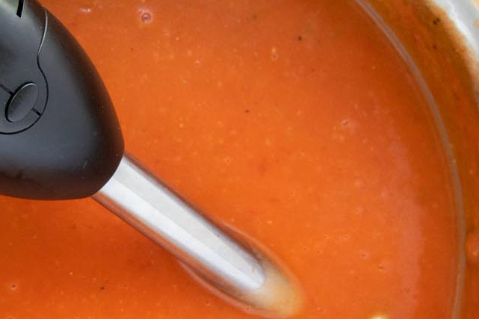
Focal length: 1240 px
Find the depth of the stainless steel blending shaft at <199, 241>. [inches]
around 16.8 inches
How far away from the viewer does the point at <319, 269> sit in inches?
around 18.0 inches
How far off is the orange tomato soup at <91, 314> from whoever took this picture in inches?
around 17.9 inches
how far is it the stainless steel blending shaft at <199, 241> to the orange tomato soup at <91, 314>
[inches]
around 2.1 inches
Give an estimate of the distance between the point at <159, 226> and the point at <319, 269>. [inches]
around 2.9 inches
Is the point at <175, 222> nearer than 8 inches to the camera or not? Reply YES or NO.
NO
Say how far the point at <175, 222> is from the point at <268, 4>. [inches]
around 3.8 inches
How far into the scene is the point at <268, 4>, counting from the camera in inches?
around 18.0 inches
